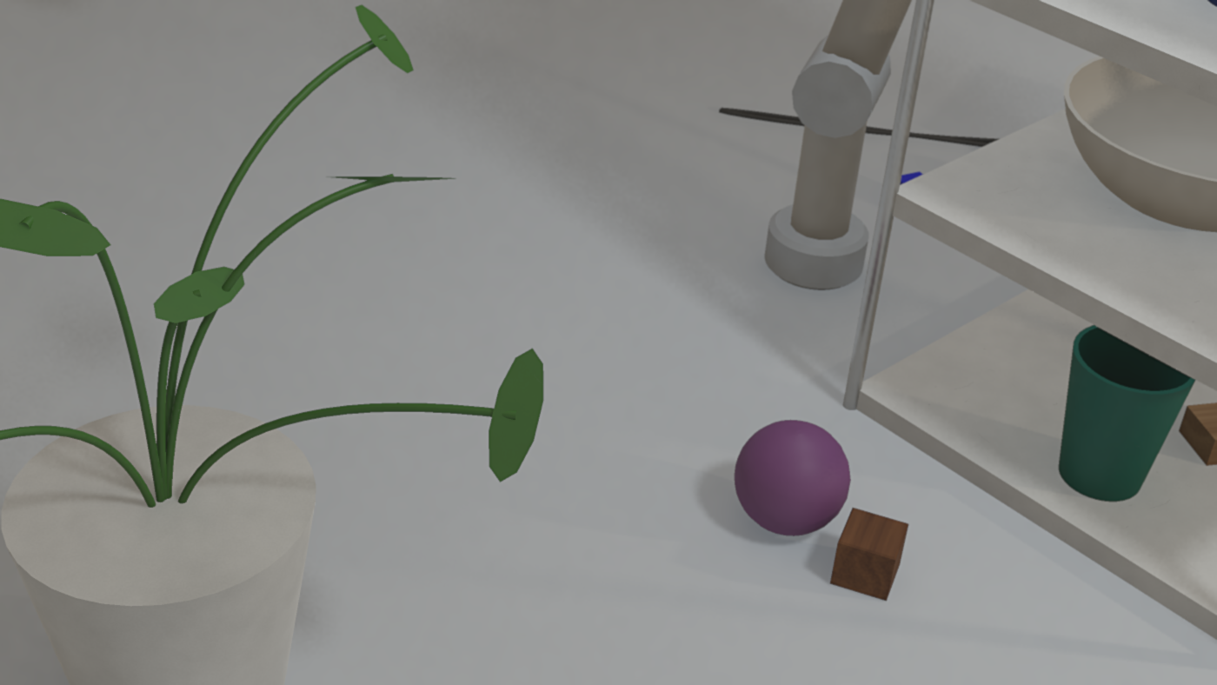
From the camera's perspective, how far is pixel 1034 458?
101.4cm

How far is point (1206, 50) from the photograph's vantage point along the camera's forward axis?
816mm

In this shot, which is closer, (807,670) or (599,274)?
(807,670)

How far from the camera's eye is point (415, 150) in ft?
4.298

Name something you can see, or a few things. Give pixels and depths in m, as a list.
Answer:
- ball [792,477]: 0.923 m
- block [868,554]: 0.911 m

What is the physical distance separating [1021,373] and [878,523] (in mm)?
214

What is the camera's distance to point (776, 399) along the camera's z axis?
1072mm

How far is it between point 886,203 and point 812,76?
0.498ft

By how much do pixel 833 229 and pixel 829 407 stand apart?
0.512 feet

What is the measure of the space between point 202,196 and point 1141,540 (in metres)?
0.706

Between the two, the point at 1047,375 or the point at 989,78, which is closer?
the point at 1047,375

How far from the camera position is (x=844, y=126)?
3.630 ft

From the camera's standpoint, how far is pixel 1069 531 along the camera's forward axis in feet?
3.179

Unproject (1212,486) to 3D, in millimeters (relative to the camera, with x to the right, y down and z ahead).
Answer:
(365, 87, 1002)

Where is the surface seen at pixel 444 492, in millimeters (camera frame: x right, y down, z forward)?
(-96, 88, 977)

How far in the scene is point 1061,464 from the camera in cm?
99.7

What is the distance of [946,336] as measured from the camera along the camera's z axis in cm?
111.6

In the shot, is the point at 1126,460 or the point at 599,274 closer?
the point at 1126,460
